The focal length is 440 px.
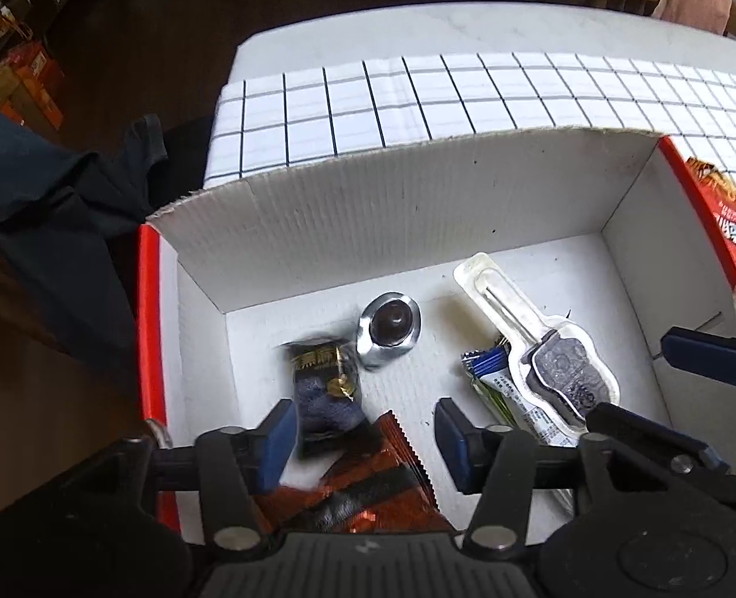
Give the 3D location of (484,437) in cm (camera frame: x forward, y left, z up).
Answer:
(10.5, -3.0, -3.5)

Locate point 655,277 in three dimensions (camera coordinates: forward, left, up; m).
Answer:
(0.234, -0.181, 0.014)

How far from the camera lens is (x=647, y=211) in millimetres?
227

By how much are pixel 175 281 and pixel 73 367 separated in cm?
115.7

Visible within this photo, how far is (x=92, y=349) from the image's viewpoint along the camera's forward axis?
610 millimetres

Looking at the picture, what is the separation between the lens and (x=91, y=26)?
1874mm

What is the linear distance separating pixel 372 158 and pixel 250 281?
0.11m

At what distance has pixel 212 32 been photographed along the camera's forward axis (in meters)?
1.64

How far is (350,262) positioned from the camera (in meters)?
0.26

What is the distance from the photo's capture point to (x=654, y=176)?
21.2cm

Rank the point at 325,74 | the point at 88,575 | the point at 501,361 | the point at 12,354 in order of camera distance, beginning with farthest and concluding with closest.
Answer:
the point at 12,354, the point at 325,74, the point at 501,361, the point at 88,575

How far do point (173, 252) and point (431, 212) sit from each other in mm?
136

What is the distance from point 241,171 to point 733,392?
1.217 ft

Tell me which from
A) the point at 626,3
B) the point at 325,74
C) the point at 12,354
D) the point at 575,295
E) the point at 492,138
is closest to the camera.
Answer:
the point at 492,138

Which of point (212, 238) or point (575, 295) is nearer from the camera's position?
point (212, 238)

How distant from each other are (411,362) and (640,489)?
195 millimetres

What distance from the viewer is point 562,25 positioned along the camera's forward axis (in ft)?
1.35

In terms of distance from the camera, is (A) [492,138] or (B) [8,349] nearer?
(A) [492,138]

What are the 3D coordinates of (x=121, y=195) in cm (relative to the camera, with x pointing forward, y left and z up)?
(61.8, 39.9, 16.9)

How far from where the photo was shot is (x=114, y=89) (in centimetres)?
153.9

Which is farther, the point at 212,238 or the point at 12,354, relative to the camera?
the point at 12,354

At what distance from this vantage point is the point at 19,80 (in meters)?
1.17

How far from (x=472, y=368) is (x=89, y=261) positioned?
0.61 m
